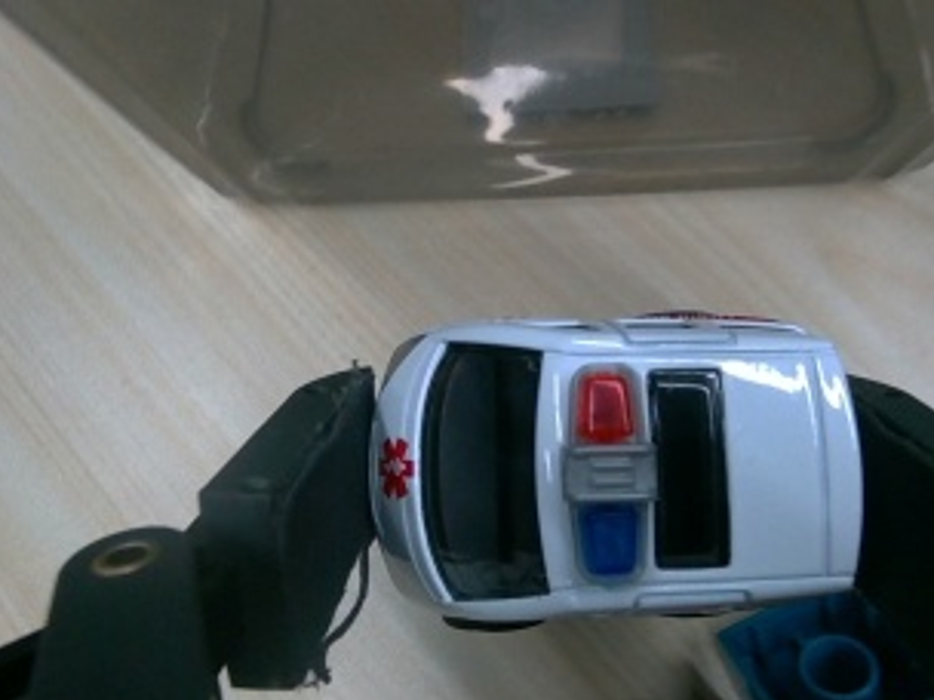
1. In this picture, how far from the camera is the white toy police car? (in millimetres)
approx. 73 millimeters
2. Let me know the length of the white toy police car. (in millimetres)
approx. 58 millimeters
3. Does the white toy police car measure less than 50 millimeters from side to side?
yes
